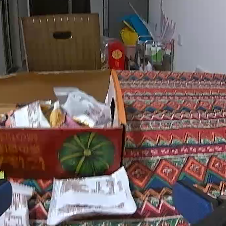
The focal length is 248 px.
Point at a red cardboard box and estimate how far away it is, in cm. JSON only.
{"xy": [6, 150], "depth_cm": 25.2}
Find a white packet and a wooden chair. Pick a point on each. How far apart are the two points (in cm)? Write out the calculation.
White packet: at (92, 196), depth ≈ 22.7 cm
Wooden chair: at (61, 43), depth ≈ 114.6 cm
Offset across the image ≈ 47.9 cm
Depth offset = 114.6 - 22.7 = 91.9 cm
Straight-line distance = √(offset across the image² + depth offset²) = √(47.9² + 91.9²) = 103.6 cm
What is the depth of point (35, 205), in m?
0.24
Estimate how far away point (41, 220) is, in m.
0.22
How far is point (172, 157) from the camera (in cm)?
30.8
